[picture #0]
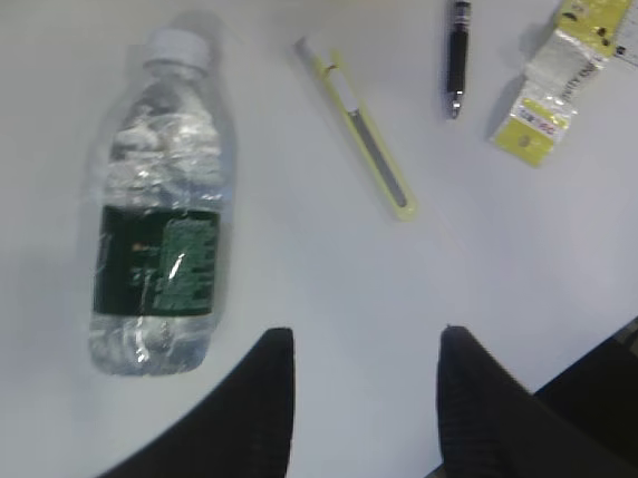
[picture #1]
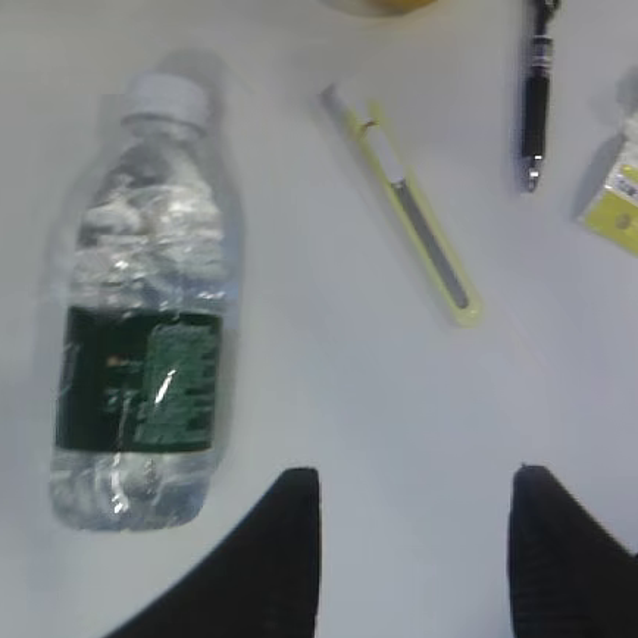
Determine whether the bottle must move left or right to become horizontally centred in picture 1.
right

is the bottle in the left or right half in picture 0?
left

